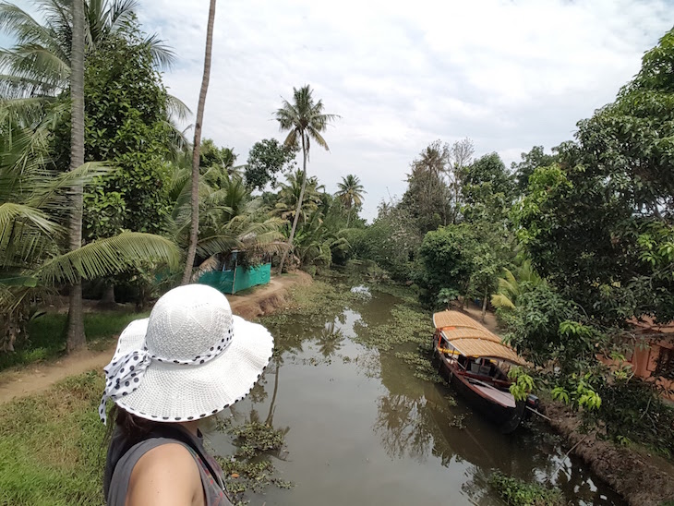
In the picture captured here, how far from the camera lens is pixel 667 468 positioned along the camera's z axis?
22.7ft

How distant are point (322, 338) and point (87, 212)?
8.91 metres

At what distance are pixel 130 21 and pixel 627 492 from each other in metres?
13.3

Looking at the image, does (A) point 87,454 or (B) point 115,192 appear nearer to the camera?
(A) point 87,454

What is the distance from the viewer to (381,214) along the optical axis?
104 ft

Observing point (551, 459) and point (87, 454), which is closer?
point (87, 454)

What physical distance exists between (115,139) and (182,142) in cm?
668

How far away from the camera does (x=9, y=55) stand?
8.58m

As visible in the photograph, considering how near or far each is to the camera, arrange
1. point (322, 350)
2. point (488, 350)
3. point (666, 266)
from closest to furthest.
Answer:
point (666, 266) → point (488, 350) → point (322, 350)

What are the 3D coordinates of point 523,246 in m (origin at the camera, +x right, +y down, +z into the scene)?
(3.11, -0.10, 6.42)

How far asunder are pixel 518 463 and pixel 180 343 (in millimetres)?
8571

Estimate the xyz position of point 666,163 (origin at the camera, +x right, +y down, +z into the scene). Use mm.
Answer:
(4097, -1109, 4781)

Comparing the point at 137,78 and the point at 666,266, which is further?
the point at 137,78

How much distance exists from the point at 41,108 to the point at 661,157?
12044mm

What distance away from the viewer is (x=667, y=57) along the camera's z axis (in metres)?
5.89

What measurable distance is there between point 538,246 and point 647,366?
6.91m

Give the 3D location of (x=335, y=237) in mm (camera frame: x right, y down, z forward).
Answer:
(-118, -1302, 32844)

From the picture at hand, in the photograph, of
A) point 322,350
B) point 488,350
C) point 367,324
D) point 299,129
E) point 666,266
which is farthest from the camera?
point 299,129

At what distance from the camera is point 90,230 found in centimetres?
765

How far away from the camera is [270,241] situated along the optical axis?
15.8 m

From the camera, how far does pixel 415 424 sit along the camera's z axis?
8.74m

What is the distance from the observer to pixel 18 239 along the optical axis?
16.8 ft

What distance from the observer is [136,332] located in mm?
1483
